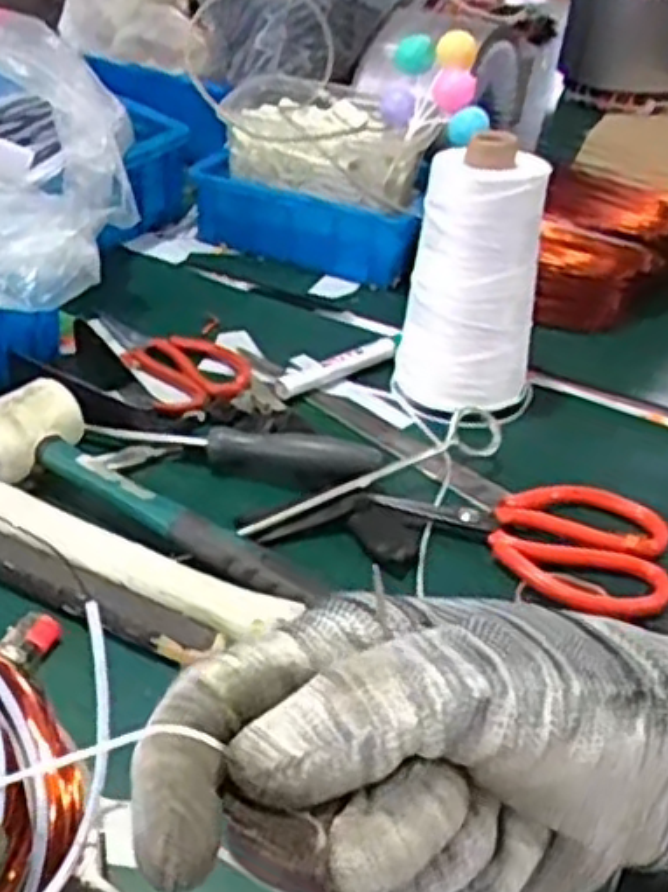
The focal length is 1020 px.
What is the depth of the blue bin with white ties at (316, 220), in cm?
85.2
